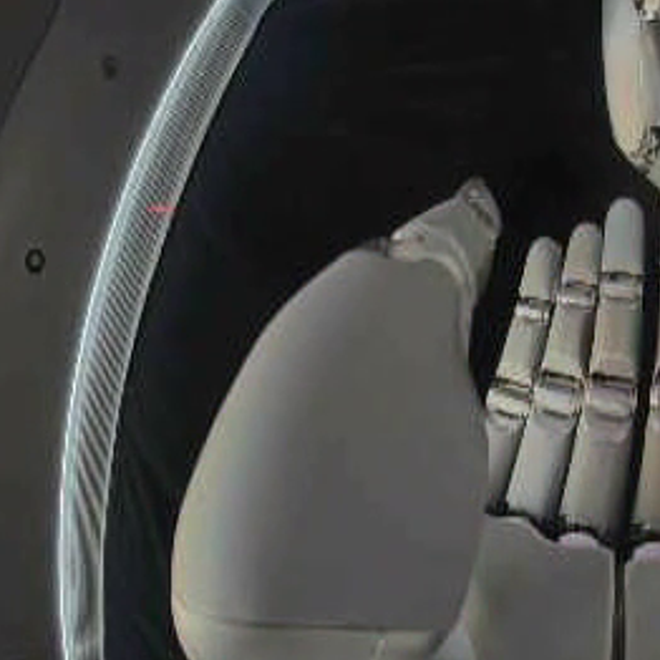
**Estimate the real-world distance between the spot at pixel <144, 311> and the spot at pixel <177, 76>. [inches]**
Around 30.5 in.

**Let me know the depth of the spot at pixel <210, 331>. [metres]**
Close to 1.005 m.

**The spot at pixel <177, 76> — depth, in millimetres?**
Close to 1277 mm.

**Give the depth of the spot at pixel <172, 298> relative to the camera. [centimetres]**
Depth: 117.0 cm.

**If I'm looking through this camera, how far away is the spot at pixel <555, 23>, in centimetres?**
Looks like 57.2 cm.

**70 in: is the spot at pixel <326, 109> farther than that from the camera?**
no

